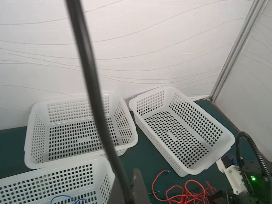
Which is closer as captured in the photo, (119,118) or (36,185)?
(36,185)

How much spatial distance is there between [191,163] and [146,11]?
534mm

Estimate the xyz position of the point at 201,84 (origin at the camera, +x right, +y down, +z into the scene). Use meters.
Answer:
(0.343, -0.092, 0.924)

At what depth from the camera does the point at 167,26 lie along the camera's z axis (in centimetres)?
62.6

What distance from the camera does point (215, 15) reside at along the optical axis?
2.207 feet

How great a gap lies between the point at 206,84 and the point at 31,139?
83.5 centimetres

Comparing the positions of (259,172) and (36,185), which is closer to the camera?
(259,172)

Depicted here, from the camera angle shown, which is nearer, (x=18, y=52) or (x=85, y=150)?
(x=18, y=52)

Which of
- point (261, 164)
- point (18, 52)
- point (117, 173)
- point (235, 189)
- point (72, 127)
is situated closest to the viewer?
point (117, 173)

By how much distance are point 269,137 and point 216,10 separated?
21.28 inches

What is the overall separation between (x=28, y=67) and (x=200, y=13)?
64.6cm

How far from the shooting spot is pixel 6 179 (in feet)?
1.429

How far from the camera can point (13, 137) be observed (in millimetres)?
642

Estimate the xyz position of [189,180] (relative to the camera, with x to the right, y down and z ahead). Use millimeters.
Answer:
(182, 248, 630)

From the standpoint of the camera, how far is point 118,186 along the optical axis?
3.35 inches

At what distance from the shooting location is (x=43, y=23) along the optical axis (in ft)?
1.563

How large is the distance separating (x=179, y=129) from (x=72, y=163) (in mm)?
467

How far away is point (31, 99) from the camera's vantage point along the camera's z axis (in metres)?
0.628

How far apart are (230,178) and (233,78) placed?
545 millimetres

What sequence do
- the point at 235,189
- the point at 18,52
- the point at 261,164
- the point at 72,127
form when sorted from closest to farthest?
the point at 261,164
the point at 235,189
the point at 18,52
the point at 72,127

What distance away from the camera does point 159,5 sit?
1.852 feet

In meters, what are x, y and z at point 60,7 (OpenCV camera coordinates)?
(-0.221, -0.259, 0.464)

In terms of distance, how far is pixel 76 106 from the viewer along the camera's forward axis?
70.1cm
